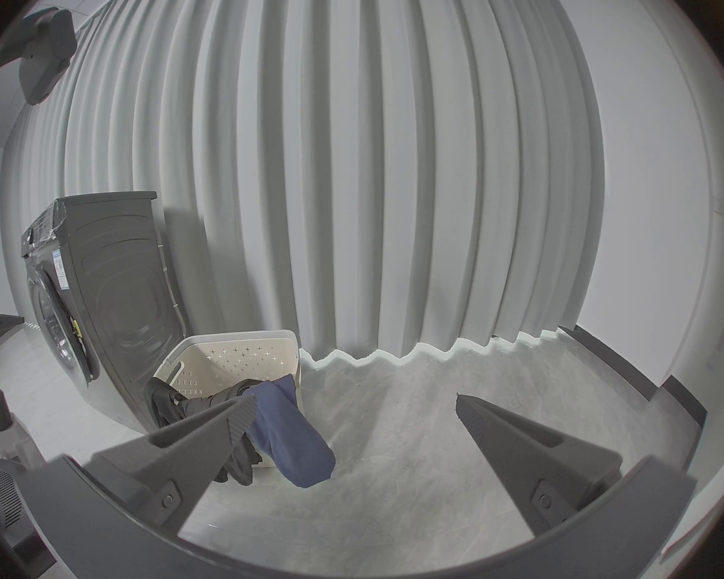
**Find out if the spot at x=239, y=474 is farther than 70 cm from the camera
Format: JSON**
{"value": false}

**How far does the spot at x=190, y=135 lie from the point of view of this shot (cm)? Format: JSON**
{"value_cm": 63.4}

**Checking: how far is the spot at x=366, y=248 from my camera right now (cm)? Format: JSON**
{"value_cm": 82.7}

**What's the range from the camera to the spot at x=327, y=178 (cm)? Format: JSON**
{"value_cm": 76.3}

**The spot at x=505, y=187 — depth (cm)? Format: JSON**
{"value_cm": 77.8}

